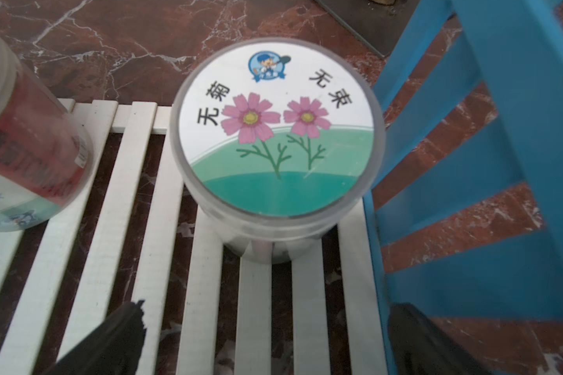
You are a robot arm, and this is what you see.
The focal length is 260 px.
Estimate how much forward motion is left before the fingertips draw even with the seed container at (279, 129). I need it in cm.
3 centimeters

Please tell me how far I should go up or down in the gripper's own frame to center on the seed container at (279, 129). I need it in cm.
up: 5 centimeters

